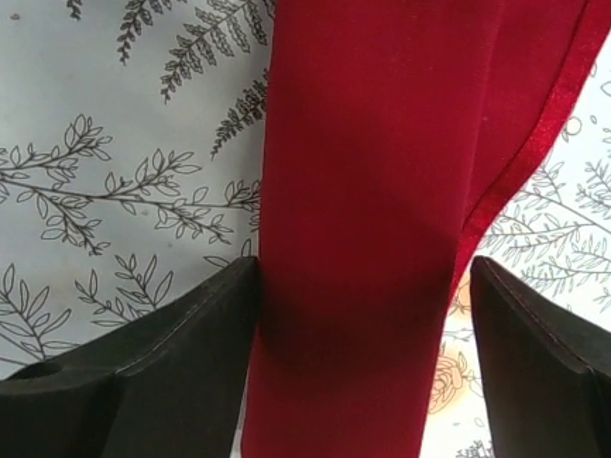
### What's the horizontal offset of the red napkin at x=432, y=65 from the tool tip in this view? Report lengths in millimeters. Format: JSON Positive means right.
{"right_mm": 16}

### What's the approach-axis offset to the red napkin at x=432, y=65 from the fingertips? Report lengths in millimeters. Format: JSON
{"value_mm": 24}

